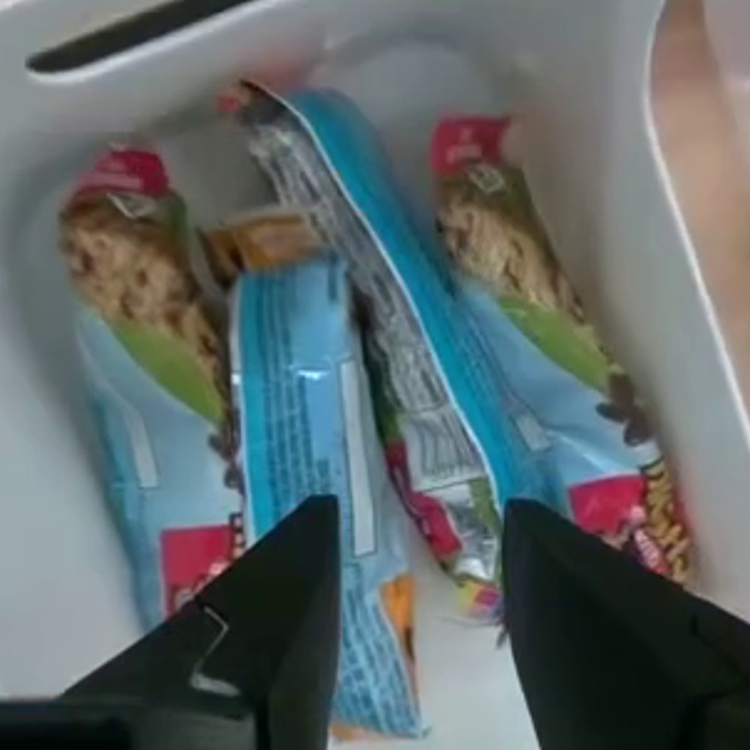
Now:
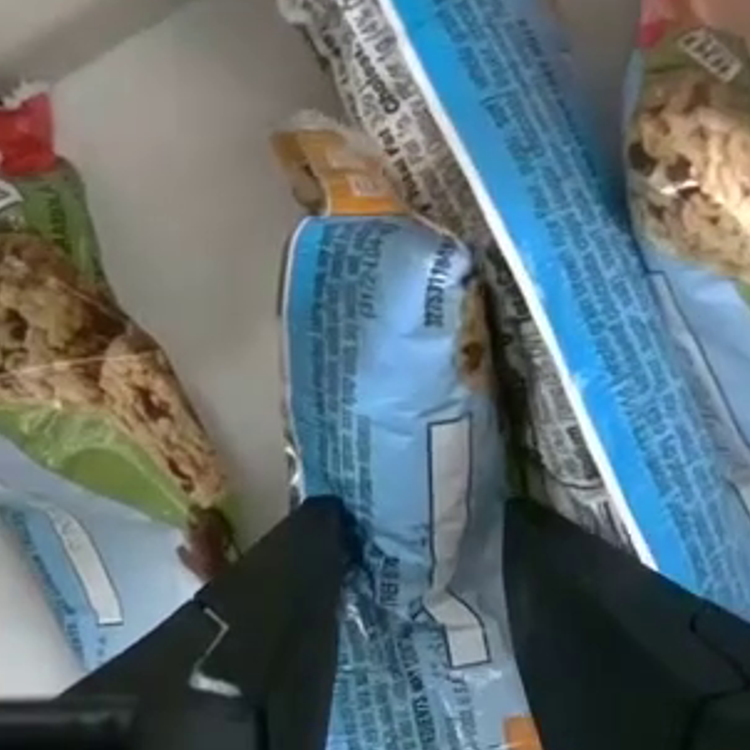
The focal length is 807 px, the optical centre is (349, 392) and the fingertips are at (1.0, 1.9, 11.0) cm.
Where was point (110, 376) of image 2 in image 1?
[187, 323]
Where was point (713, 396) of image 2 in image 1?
[489, 357]
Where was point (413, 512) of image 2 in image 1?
[333, 426]
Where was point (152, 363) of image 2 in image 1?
[210, 322]
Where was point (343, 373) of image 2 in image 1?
[283, 349]
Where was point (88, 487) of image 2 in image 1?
[163, 387]
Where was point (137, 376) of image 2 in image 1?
[201, 327]
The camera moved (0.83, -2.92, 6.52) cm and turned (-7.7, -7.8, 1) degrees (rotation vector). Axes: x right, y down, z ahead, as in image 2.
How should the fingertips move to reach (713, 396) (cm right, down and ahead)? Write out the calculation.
In image 1: (489, 357)
Lens distortion: small
Without the rotation = (489, 357) rotated by (7.7, 7.8, -1) degrees = (607, 240)
Parallax in y = 240 − 396 = -156 px
Pixels from centre = 240 − 392 = -152 px
Depth = (focal length × move down − pixels from centre × move ahead) / parallax = (807 × (-2.92) − (-152) × 6.52) / (-156) = (-2356.44 − (-991.04)) / (-156) = -1365.4 / (-156) = 8.8 cm
Right of the camera = (x − centre x) × depth / focal length = (713 − 349) × 8.8 / 807 = 4.0 cm
Down from the camera = (y − centre y) × depth / focal length = (396 − 392) × 8.8 / 807 = 0.0 cm
From the fingertips = (right, down, depth) − fingertips = (4.0, 0.0, 8.8) − (1.0, 1.9, 11.0) = (3.0, -1.9, -2.2) cm
Is that point where the fingertips would close? no
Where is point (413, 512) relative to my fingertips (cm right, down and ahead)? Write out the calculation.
In image 1: (333, 426)
Lens distortion: small
Without the rotation = (333, 426) rotated by (7.7, 7.8, -1) degrees = (443, 316)
Parallax in y = 316 − 512 = -196 px
Pixels from centre = 316 − 392 = -76 px
Depth = (focal length × move down − pixels from centre × move ahead) / parallax = (807 × (-2.92) − (-76) × 6.52) / (-196) = (-2356.44 − (-495.52)) / (-196) = -1860.92 / (-196) = 9.5 cm
Right of the camera = (x − centre x) × depth / focal length = (413 − 349) × 9.5 / 807 = 0.8 cm
Down from the camera = (y − centre y) × depth / focal length = (512 − 392) × 9.5 / 807 = 1.4 cm
From the fingertips = (right, down, depth) − fingertips = (0.8, 1.4, 9.5) − (1.0, 1.9, 11.0) = (-0.2, -0.5, -1.5) cm
Is that point where the fingertips would close? yes
